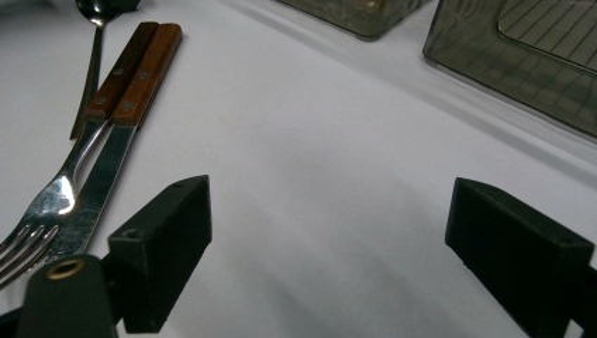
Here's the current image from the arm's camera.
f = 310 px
Suppose the lens faces south horizontally: is the tan wooden handle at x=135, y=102 more to the west or east of the image centre?
east
To approach the tan wooden handle, should a gripper at the image's centre head right or left in the picture?
left
